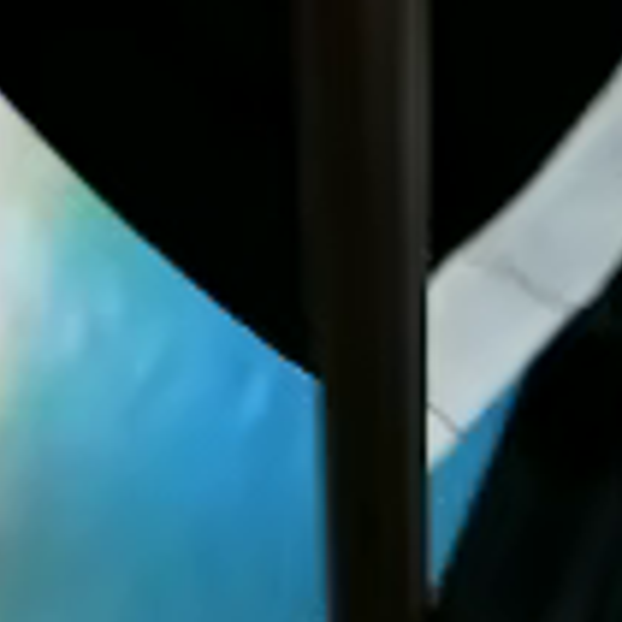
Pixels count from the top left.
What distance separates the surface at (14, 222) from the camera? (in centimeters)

38.6

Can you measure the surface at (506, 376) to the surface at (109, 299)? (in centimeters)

11.3

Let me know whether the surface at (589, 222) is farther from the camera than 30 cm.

yes

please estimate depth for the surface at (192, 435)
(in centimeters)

40.0

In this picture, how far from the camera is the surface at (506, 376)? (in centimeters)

40.3

